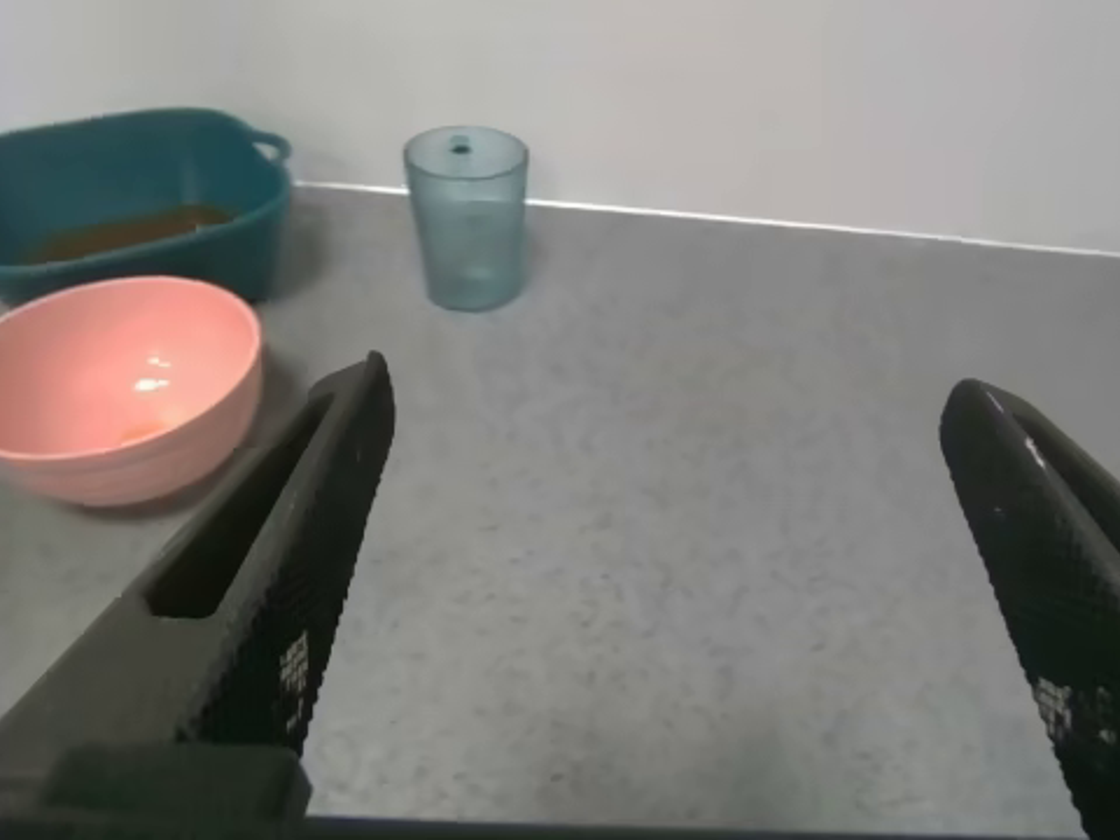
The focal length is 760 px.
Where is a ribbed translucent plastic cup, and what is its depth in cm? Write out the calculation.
Location: (463, 159)
Opposite edges: (465, 127), (465, 309)
Span in pixels = 309 - 127 = 182 px
Physical span: about 13.0 cm
Distance = focal length * physical span / span in pixels = 760 * 13.0 / 182 = 54.3 cm
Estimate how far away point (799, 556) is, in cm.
41.3
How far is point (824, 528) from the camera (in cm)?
43.0
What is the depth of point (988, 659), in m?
0.373
